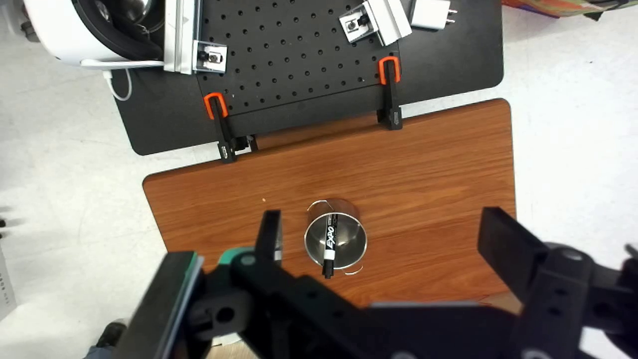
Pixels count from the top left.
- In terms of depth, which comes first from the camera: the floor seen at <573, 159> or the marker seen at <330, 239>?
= marker
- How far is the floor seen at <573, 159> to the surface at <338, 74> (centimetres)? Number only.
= 122.4
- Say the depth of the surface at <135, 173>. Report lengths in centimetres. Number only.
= 141.0
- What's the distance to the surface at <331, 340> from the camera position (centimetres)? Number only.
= 7.7
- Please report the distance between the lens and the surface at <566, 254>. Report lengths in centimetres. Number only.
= 11.7
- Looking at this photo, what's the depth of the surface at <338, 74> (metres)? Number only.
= 0.553
